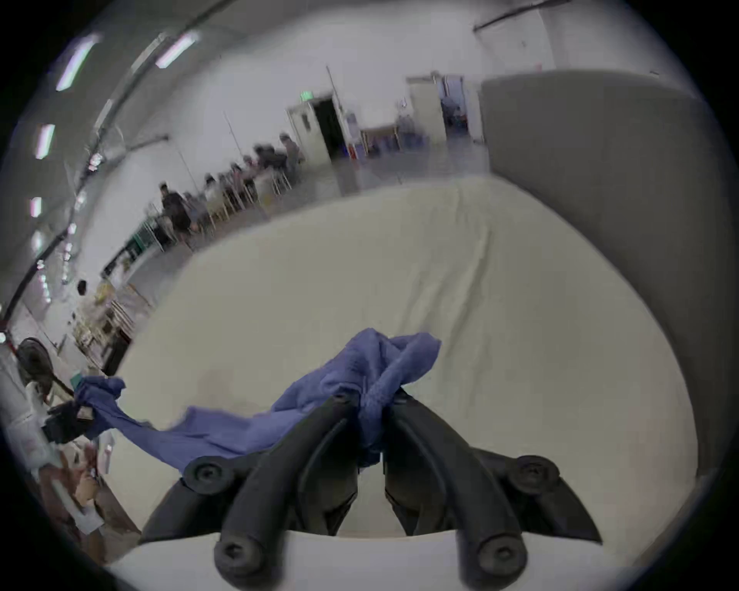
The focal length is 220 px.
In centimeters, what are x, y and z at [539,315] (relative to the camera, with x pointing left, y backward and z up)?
(-32.0, -33.3, -3.6)

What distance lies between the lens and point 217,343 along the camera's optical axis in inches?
19.87

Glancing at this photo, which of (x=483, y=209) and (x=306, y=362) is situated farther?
(x=483, y=209)

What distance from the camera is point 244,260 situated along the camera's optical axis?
0.839 meters

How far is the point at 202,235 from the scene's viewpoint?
14.124ft

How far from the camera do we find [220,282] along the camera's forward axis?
0.770m

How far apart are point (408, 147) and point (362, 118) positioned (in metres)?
1.663

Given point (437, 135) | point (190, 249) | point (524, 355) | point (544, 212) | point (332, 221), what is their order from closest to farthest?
point (524, 355) < point (544, 212) < point (332, 221) < point (190, 249) < point (437, 135)

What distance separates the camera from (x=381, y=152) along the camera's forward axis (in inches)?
203.83

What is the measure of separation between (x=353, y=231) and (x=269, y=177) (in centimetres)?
432.9

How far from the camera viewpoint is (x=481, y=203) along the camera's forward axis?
0.682 metres

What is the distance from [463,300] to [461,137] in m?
8.169

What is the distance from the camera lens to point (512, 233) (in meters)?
0.522

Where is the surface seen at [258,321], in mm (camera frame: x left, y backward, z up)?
(291, -524, -66)

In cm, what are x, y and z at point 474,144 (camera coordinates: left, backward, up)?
(-277.9, -445.0, 398.7)

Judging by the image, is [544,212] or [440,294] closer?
[440,294]

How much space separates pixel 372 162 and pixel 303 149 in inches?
107.71

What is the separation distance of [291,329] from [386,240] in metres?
0.372

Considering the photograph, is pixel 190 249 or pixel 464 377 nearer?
pixel 464 377

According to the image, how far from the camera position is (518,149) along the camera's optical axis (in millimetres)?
602

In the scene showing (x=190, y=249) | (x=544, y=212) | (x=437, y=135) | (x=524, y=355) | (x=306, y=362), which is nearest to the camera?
(x=524, y=355)

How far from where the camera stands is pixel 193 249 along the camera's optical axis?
11.939ft

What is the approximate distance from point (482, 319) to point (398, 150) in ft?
20.692
